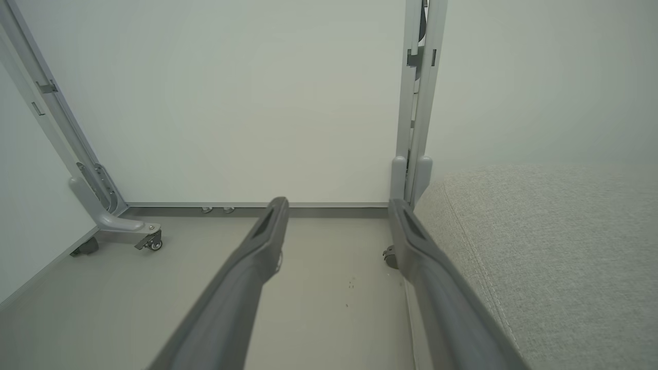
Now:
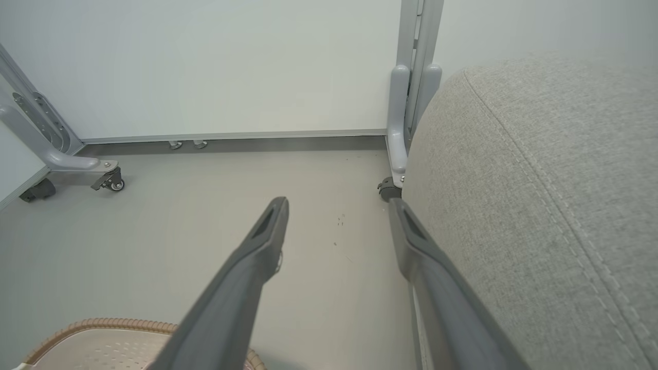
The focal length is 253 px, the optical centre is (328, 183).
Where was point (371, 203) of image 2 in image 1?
[377, 269]
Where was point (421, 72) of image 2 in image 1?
[416, 160]
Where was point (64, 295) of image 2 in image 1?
[106, 346]
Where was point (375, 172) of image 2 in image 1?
[380, 240]
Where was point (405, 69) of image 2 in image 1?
[403, 158]
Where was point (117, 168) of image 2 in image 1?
[159, 231]
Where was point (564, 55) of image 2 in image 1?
[507, 177]
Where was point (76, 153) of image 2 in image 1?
[120, 214]
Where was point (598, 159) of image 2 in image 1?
[512, 261]
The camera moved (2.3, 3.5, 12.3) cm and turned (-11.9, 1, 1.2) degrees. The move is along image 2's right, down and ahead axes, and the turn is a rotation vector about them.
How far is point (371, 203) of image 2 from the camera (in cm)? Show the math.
In image 1: (377, 269)
Lens distortion: small
Without the rotation = (377, 269) rotated by (11.9, -1, -1.2) degrees = (371, 212)
Disparity in y = 212 − 203 = 9 px, too small to triangulate
Depth ≈ 58.0 cm
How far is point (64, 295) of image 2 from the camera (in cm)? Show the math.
In image 1: (106, 346)
Lens distortion: too large to triangulate
Depth ≈ 47.9 cm
